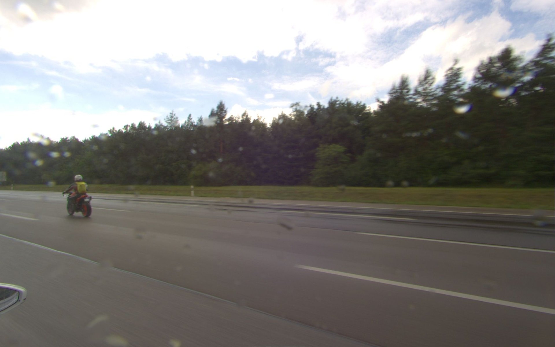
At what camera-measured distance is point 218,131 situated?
40748 millimetres

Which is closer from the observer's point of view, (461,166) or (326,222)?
(326,222)

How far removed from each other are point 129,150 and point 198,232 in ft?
152

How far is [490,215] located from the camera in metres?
12.0

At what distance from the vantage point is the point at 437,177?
25.8m

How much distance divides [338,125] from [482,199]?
21157mm

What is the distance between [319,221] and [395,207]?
282 inches

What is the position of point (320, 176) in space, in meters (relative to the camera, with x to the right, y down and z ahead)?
(4.96, -0.24, 32.71)

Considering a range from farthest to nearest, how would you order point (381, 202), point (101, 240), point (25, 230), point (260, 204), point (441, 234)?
point (381, 202) → point (260, 204) → point (25, 230) → point (441, 234) → point (101, 240)

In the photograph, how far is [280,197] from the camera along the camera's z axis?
23.3 m

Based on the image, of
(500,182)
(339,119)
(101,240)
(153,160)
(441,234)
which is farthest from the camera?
(153,160)

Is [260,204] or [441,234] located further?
[260,204]

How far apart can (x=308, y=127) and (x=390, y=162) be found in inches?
673

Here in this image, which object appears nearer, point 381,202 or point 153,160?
point 381,202

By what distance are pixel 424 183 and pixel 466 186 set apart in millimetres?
3546

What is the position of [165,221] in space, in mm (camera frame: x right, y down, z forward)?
(-4053, 1493, 10271)

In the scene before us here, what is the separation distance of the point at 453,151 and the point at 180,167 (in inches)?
1386

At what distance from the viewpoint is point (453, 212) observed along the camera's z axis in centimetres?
1308

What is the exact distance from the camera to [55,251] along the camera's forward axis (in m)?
5.96

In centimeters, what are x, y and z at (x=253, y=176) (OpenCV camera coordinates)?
(-361, -36, 4132)

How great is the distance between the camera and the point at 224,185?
126 feet

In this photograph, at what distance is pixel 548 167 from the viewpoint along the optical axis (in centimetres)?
2018

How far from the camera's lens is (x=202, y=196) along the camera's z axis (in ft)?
88.4
